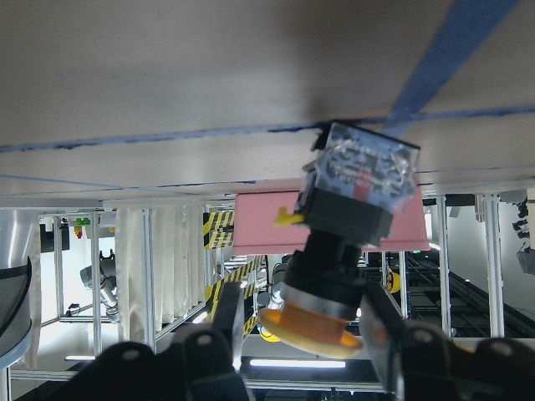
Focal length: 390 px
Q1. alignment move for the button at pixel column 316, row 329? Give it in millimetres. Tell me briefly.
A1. Move 4 millimeters to the right and 2 millimeters down.

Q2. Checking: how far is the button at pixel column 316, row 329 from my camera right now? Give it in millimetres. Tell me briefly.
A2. Around 136 millimeters.

